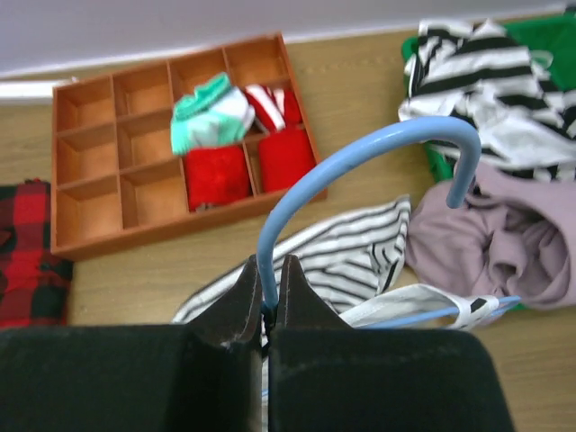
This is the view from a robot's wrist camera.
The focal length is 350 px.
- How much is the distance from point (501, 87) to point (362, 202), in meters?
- 0.215 m.
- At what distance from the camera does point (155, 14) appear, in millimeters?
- 530 mm.
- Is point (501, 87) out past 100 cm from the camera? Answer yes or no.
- No.
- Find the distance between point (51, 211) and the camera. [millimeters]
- 443 mm.
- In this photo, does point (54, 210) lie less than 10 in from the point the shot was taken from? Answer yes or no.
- No.
